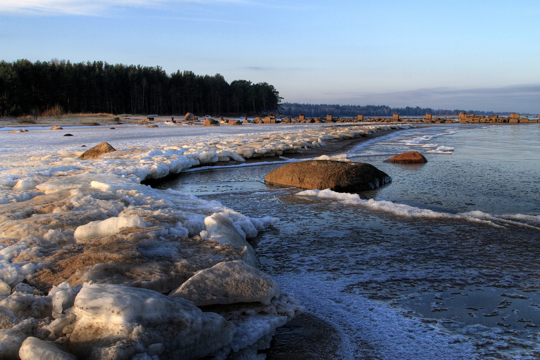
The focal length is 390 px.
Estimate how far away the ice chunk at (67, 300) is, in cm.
231.1
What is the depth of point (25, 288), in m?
2.596
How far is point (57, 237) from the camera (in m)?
3.529
